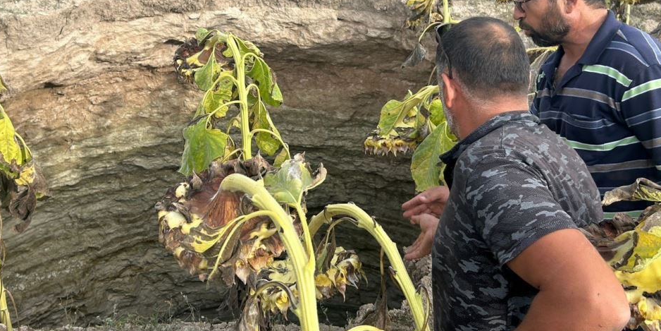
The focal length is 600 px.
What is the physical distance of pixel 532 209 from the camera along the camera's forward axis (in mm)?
1326

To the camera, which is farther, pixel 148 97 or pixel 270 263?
pixel 148 97

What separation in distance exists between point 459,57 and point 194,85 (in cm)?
507

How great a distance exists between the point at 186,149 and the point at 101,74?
3888 millimetres

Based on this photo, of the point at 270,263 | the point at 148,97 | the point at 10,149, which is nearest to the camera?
the point at 270,263

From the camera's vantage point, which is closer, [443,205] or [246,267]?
[246,267]

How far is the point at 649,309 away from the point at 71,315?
6486 mm

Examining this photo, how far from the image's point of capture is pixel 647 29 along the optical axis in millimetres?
6396

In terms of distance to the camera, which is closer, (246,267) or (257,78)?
(246,267)

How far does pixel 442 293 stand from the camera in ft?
5.58

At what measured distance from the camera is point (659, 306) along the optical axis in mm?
1231

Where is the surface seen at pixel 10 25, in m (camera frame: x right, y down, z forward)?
(-3.04, -1.33, 5.48)

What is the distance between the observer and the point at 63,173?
20.9 ft

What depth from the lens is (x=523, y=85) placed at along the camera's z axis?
158cm

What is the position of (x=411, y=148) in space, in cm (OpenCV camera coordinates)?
(41, -9, 304)

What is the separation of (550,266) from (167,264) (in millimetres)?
6546

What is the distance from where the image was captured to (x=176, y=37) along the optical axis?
20.6 feet

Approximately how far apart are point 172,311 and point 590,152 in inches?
239

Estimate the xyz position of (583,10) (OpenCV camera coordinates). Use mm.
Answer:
(979, -601, 2363)

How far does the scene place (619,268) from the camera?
4.26 feet

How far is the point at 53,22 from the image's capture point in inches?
226

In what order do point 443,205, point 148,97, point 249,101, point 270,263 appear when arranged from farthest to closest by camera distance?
point 148,97 > point 249,101 > point 443,205 > point 270,263

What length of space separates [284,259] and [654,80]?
171cm
